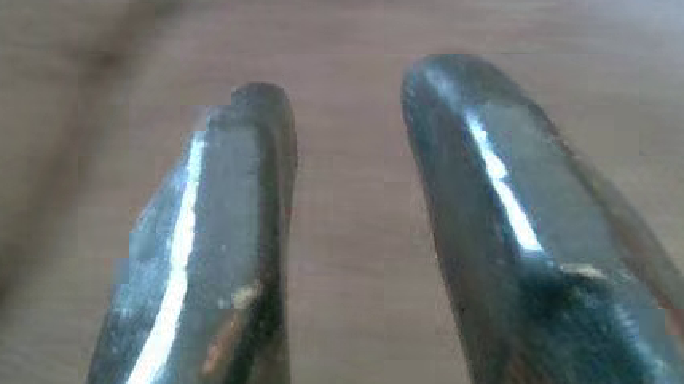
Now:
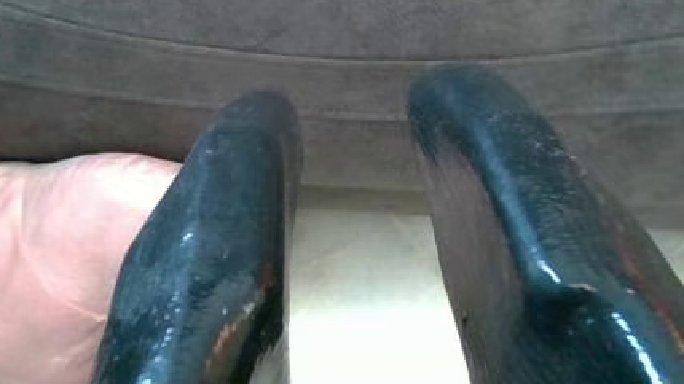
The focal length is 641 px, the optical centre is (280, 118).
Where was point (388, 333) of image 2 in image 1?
out of view
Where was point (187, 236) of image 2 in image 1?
on the gripper
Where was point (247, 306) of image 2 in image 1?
on the gripper
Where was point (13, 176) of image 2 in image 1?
out of view
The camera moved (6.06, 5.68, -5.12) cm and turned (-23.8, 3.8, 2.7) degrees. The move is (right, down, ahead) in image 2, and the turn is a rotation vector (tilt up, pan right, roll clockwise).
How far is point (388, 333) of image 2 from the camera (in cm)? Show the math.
Match in image 1: out of view, so can't triangulate
Depth by eye ≈ 62.6 cm
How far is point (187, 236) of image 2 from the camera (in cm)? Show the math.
Match in image 1: it moves with the camera, so can't triangulate
Depth by eye ≈ 6.0 cm
